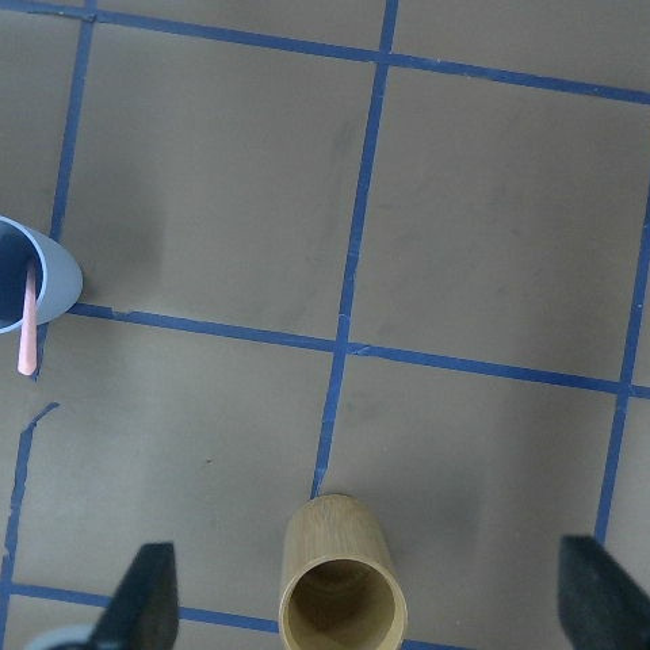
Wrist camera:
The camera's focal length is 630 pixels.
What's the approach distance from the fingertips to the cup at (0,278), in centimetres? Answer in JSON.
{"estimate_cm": 33.6}
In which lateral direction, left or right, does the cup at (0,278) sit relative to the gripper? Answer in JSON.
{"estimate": "left"}
